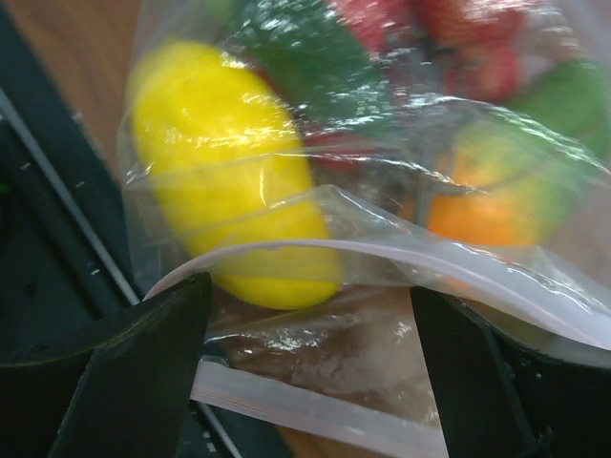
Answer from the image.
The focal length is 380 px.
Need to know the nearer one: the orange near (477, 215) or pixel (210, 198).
pixel (210, 198)
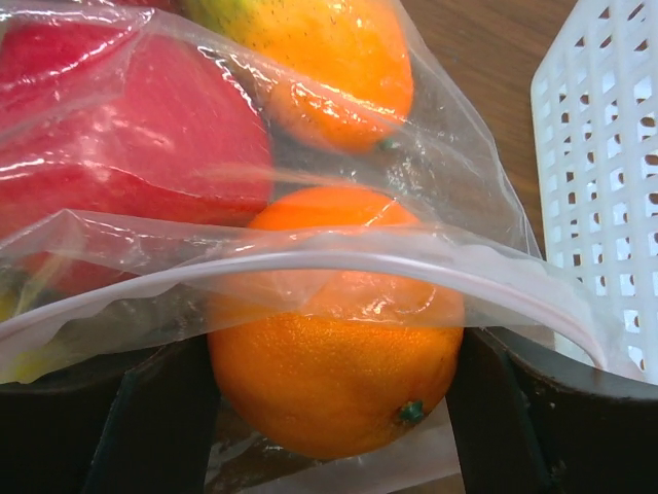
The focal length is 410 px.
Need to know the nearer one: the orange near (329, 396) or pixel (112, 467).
pixel (112, 467)
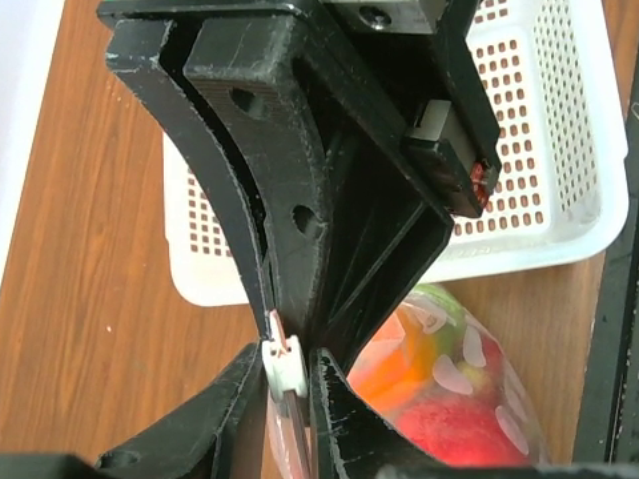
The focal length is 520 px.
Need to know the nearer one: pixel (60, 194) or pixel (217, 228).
pixel (217, 228)
